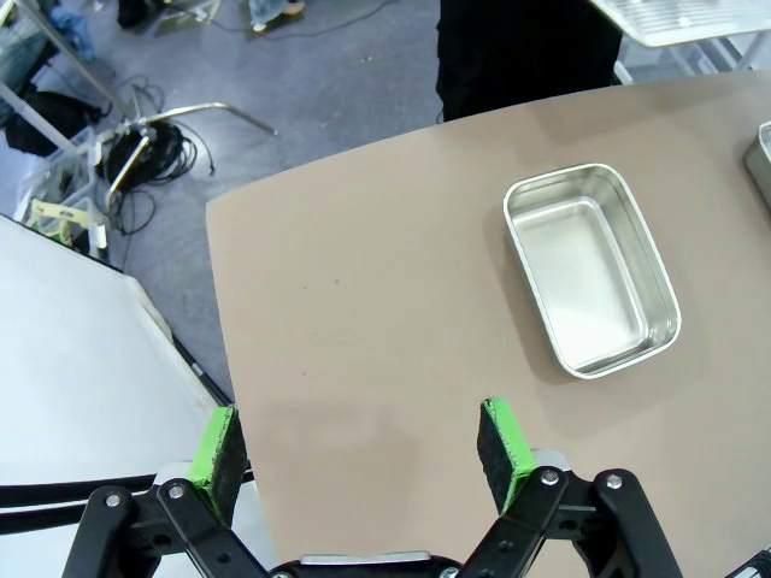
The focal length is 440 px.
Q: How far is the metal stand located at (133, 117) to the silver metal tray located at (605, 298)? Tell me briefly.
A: 1.636 m
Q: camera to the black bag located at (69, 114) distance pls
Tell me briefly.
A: Maybe 1.537 m.
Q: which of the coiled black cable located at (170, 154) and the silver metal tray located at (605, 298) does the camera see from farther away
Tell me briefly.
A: the coiled black cable
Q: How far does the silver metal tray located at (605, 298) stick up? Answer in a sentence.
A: Its top is 0.038 m up.
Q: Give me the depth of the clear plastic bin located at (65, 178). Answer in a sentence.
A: It's about 1.477 m away.
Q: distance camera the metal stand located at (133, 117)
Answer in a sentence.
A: I'd say 1.361 m.
